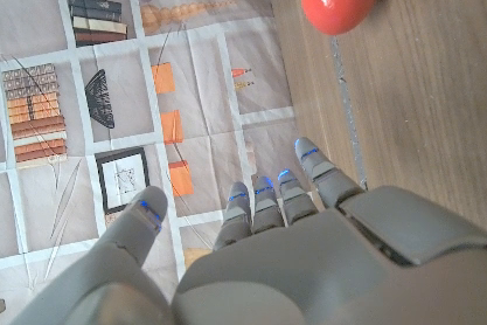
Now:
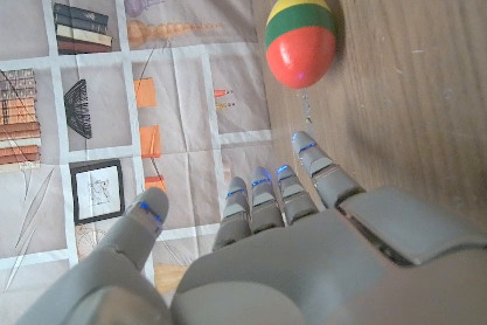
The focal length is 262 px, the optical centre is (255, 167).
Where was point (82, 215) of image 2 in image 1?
[111, 204]
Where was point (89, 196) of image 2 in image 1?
[116, 186]
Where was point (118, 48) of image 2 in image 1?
[134, 35]
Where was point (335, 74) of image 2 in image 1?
[378, 14]
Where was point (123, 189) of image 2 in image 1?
[148, 177]
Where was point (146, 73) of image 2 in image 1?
[163, 58]
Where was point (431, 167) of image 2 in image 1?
out of view
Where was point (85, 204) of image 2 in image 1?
[113, 193]
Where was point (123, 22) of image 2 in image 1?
[136, 8]
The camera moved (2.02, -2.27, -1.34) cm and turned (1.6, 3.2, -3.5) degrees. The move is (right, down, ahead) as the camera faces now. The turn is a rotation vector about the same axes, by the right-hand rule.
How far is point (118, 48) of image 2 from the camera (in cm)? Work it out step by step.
Same point in image 1: (134, 35)
Lens distortion: small, but non-square pixels can throw off triangulation
Depth by eye ≈ 53.0 cm
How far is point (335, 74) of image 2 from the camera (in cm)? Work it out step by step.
Same point in image 1: (378, 14)
Lens distortion: small, but non-square pixels can throw off triangulation
Depth by eye ≈ 21.9 cm
